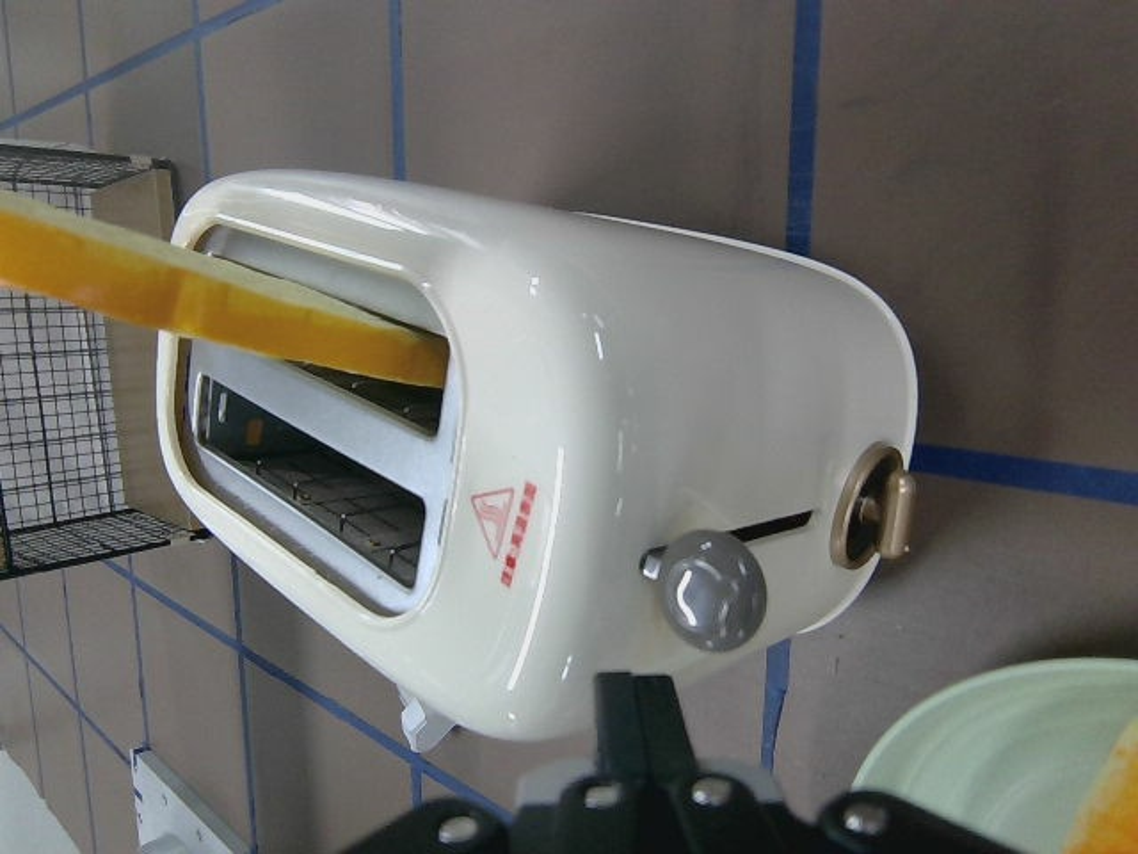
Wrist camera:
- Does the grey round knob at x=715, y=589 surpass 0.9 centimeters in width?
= yes
